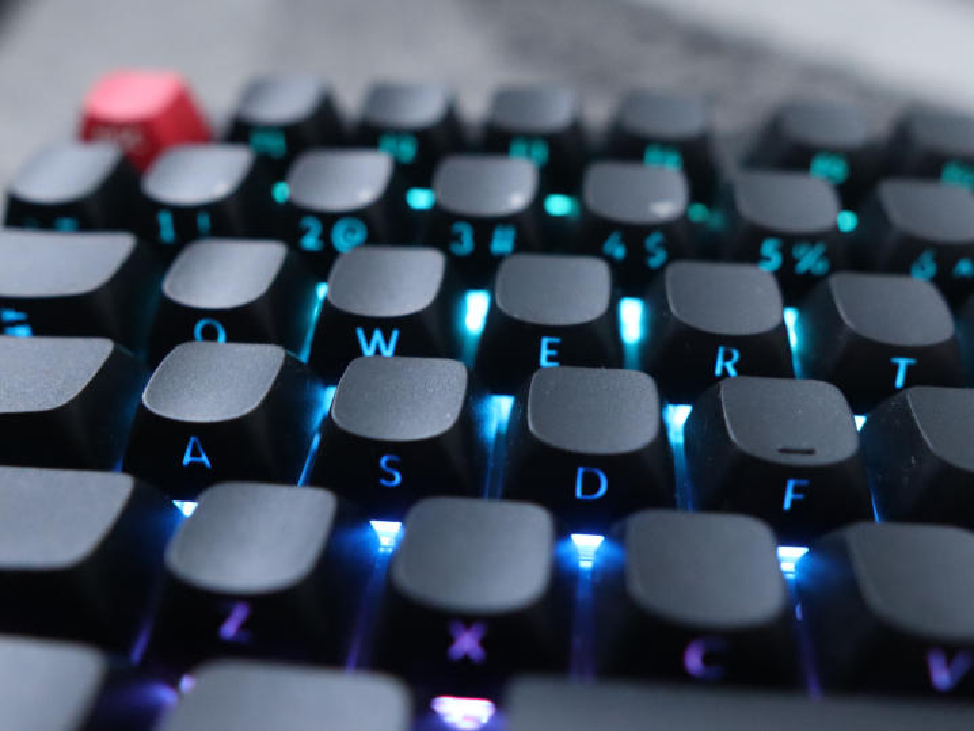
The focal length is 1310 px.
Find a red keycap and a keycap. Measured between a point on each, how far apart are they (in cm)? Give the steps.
Red keycap: pixel (143, 113), depth ≈ 16.6 cm
Keycap: pixel (910, 610), depth ≈ 11.0 cm
Offset in the image plane ≈ 9.5 cm
Depth offset = 16.6 - 11.0 = 5.6 cm
Distance = √(offset in the image plane² + depth offset²) = √(9.5² + 5.6²) = 11.0 cm
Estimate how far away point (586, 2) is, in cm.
22.9
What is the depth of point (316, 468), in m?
0.126
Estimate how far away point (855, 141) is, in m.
0.162
